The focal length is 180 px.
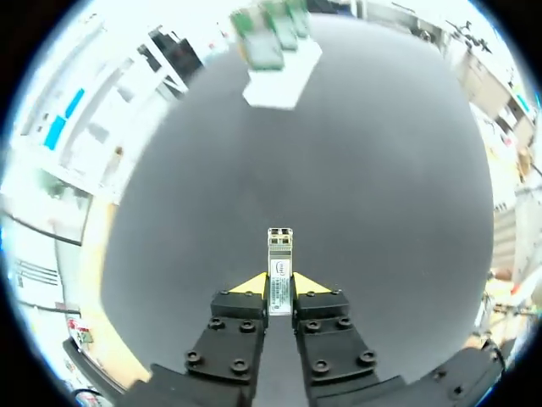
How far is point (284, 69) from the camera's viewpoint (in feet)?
0.664

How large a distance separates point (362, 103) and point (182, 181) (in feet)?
0.973

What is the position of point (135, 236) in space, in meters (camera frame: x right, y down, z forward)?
(-0.245, 0.049, 0.229)

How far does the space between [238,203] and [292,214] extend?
0.216 feet

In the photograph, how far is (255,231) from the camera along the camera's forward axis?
19.2 centimetres

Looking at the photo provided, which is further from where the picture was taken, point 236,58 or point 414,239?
point 236,58

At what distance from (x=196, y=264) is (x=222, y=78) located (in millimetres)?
374

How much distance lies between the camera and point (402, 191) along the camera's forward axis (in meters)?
0.170

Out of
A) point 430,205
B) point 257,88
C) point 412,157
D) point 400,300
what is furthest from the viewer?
point 257,88

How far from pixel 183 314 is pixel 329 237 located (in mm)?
205

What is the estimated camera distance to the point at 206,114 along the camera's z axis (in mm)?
272

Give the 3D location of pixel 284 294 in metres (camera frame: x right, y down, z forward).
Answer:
(0.003, 0.054, 0.101)

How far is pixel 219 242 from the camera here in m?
0.196

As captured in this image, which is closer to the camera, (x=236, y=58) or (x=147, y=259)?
(x=147, y=259)

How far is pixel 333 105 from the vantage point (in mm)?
222

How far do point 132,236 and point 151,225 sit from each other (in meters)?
0.061

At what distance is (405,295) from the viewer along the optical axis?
136 millimetres

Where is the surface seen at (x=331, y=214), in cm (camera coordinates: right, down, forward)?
(5.4, 0.8, 18.1)

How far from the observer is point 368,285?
0.151m

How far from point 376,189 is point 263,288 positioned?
0.524 feet

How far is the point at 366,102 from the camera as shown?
0.704 feet

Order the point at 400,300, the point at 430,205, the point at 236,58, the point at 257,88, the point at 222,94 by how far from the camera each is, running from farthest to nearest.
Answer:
the point at 236,58, the point at 222,94, the point at 257,88, the point at 430,205, the point at 400,300

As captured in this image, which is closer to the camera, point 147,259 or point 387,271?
point 387,271
